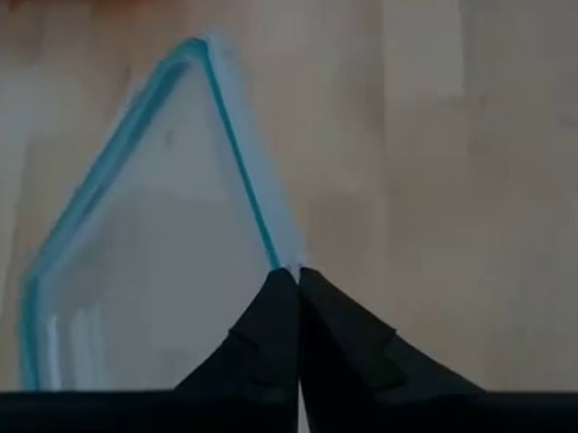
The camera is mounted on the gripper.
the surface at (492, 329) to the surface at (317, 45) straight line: 185 mm
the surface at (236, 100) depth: 302 mm
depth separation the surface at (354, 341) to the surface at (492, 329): 164 mm
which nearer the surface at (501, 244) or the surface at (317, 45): the surface at (501, 244)
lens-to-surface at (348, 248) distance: 264 mm
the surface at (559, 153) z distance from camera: 247 mm
